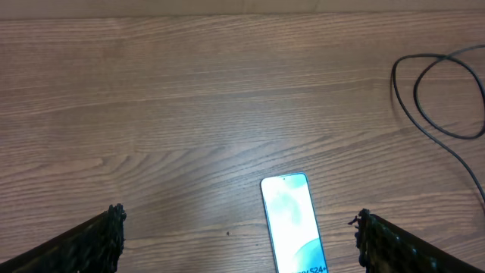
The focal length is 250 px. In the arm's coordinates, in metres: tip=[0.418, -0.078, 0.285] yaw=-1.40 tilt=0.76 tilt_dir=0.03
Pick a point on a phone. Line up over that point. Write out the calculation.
Phone: at (298, 254)
Spot straight below the gripper: (215, 214)
Offset right in the picture: about 0.125 m
Offset up in the picture: about -0.056 m
Picture right, in the arm's axes = (cos(yaw), sin(yaw)) = (cos(-1.40), sin(-1.40)) = (0.170, -0.985)
Picture up, in the arm's axes = (-sin(yaw), cos(yaw)) = (0.985, 0.170)
Move = offset right * picture right + offset up * picture up = 0.125 * (0.170, -0.985) + (-0.056) * (0.985, 0.170) = (-0.034, -0.133) m
Target = tip + move = (0.418, -0.078) + (-0.034, -0.133) = (0.384, -0.211) m
Distance to move = sqrt((-0.034)^2 + (-0.133)^2) = 0.137 m
Lined up before the move (within 0.02 m)? 0.137 >= 0.02, so no
